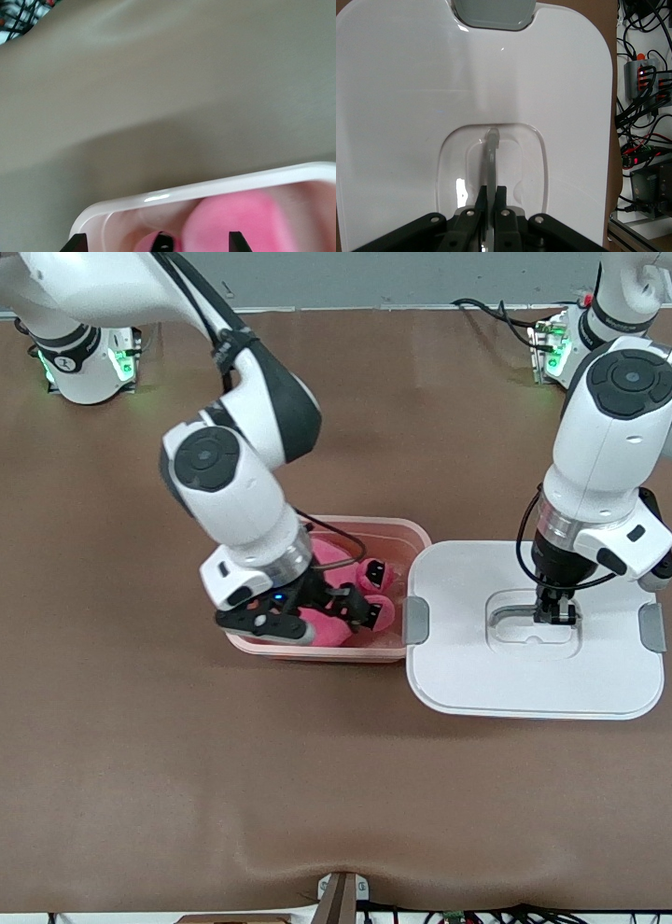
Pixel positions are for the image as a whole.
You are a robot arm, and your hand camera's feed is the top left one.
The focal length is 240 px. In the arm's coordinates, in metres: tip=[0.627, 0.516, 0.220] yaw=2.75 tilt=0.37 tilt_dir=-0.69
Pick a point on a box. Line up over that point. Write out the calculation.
Box: pixel (129, 208)
Where the gripper would land: (207, 194)
Error right in the picture ≈ -0.066 m
Error up in the picture ≈ -0.003 m
Picture right, in the arm's axes = (cos(yaw), sin(yaw)) = (cos(2.75), sin(2.75)) = (-0.924, 0.382)
Picture up, in the arm's axes = (-sin(yaw), cos(yaw)) = (-0.382, -0.924)
Move = error right · picture right + error up · picture up = -0.066 · (-0.924, 0.382) + (-0.003) · (-0.382, -0.924) = (0.062, -0.022) m
New position = tip + move = (0.627, 0.516) + (0.062, -0.022) = (0.689, 0.494) m
Length of the move = √(0.062² + (-0.022)²) = 0.066 m
Lined up already (within 0.02 m)? 0.066 ≥ 0.02, so no
